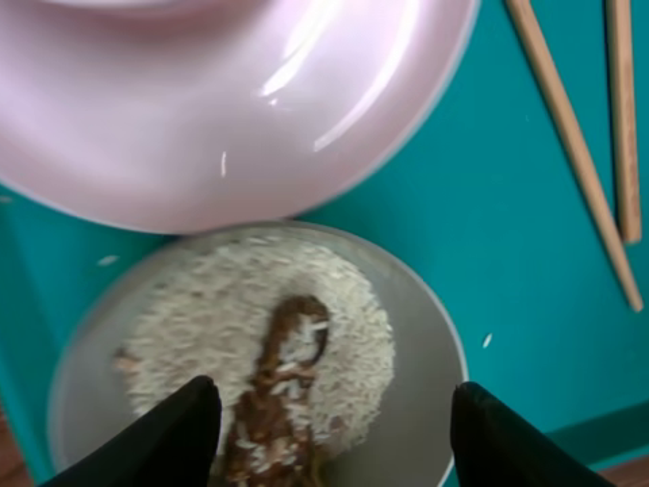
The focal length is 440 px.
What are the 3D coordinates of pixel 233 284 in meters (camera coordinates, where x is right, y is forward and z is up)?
(-0.032, 0.155, -0.014)

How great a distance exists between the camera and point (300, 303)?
15.2 cm

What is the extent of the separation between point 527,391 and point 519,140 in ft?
0.37

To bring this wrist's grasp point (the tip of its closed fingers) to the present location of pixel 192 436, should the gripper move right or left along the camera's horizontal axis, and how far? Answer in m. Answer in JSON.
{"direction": "left", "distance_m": 0.026}

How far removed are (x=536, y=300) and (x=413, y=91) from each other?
0.10 m

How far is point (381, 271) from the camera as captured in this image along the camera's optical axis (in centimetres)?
16.0

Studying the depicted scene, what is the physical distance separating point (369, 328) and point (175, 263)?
77 mm

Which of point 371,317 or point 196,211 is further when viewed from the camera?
point 371,317

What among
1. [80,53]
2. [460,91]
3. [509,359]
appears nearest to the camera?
[80,53]

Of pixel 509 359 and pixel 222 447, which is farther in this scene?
pixel 509 359

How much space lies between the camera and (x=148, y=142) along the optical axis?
145 millimetres

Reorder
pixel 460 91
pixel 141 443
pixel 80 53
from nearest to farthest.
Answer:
pixel 141 443
pixel 80 53
pixel 460 91

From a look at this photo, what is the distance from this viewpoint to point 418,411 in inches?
6.13

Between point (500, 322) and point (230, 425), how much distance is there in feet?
0.39

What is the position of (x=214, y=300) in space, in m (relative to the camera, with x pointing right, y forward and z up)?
(-0.038, 0.154, -0.020)

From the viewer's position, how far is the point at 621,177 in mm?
177

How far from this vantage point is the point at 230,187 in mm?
150

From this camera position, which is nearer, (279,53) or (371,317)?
(279,53)

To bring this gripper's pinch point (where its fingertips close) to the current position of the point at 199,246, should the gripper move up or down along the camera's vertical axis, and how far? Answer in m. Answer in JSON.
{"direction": "up", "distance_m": 0.033}

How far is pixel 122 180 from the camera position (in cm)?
14.3

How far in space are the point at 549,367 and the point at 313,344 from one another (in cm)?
11.8

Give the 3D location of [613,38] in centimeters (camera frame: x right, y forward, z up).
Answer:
(11.2, 16.6, 8.0)

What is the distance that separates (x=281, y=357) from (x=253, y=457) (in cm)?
4.0

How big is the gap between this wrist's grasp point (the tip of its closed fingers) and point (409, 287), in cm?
7.0

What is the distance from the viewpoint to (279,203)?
0.15m

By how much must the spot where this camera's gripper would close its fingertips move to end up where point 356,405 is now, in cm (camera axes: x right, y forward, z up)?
(1.1, 7.9, -3.0)

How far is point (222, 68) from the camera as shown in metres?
0.15
